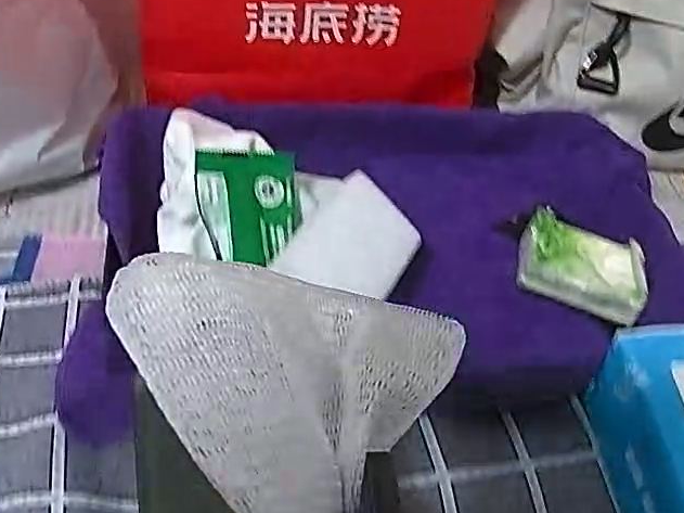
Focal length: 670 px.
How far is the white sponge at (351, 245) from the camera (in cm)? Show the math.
Physical size ≈ 5.6 cm
Endpoints: (306, 214), (400, 279)
Size in the image = √((400 - 306)² + (279 - 214)²) = 114 px
Depth = focal length × physical size / size in the image = 670 × 5.6 / 114 = 32.9 cm
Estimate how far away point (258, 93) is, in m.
0.419
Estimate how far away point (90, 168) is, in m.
0.405
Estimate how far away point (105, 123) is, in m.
0.403
